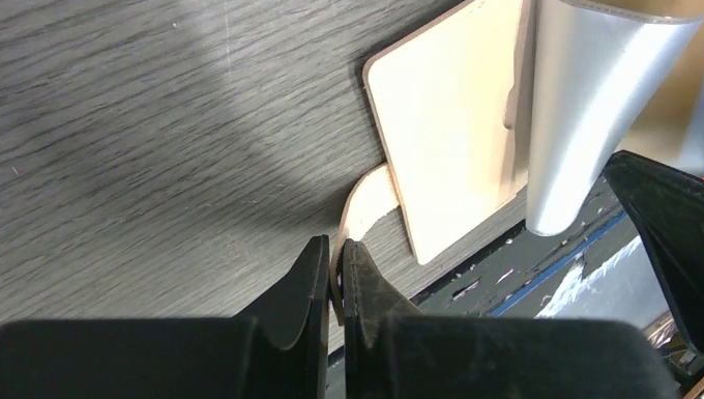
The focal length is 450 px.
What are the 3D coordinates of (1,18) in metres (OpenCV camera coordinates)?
(-0.066, -0.034, 0.081)

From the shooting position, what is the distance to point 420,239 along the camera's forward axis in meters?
0.190

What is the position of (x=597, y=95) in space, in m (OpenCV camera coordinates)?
(0.080, -0.034, 0.146)

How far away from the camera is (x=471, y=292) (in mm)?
253

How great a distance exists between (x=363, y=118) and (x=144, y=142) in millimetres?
66

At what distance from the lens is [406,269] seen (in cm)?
20.4

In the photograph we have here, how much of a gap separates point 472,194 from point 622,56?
0.076 metres

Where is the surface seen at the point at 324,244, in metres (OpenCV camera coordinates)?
(-0.009, 0.014, 0.139)

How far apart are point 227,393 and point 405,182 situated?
133 mm

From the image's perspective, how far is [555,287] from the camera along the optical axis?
31.4 centimetres

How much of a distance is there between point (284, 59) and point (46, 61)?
54 millimetres

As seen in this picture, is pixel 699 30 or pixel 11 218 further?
pixel 699 30

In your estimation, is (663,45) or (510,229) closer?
(663,45)

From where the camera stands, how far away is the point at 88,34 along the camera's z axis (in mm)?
90

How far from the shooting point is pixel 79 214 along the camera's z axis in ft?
0.353

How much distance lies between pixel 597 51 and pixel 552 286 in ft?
0.694

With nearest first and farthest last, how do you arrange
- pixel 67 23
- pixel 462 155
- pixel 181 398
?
1. pixel 181 398
2. pixel 67 23
3. pixel 462 155

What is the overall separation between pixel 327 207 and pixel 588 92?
0.309 feet

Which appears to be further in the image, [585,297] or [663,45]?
[585,297]

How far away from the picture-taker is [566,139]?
160 mm

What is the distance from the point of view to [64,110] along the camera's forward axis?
94 mm

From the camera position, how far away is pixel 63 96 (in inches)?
3.66

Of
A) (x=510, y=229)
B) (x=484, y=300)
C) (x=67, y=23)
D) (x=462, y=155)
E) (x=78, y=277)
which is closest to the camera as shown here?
(x=67, y=23)
